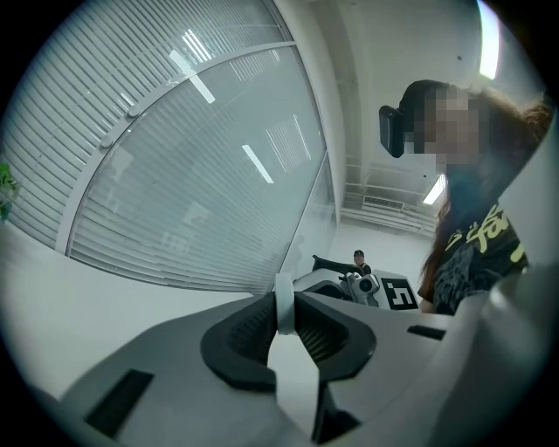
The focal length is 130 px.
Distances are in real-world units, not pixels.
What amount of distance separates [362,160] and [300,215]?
2.267m

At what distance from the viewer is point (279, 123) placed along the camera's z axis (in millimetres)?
649

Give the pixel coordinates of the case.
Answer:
(284, 306)

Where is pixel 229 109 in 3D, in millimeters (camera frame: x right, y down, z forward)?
(-195, -444, 397)

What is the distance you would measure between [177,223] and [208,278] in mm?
271

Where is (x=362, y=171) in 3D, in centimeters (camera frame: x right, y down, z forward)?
(183.7, -116.7, 252.9)

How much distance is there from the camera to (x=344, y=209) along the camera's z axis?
3.127 m

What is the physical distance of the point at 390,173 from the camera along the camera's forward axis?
87.22 inches

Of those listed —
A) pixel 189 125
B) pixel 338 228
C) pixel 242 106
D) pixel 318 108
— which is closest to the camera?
pixel 189 125

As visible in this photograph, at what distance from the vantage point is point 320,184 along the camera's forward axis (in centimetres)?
144.7

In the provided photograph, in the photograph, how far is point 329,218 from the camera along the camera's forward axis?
88.95 inches

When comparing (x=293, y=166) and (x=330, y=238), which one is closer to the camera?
(x=293, y=166)

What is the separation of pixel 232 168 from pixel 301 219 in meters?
0.798

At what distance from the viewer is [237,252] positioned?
617 mm

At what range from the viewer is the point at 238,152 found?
19.57 inches

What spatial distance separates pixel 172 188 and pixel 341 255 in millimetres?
3270

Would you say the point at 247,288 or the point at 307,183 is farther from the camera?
the point at 307,183

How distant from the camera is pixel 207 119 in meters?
0.347
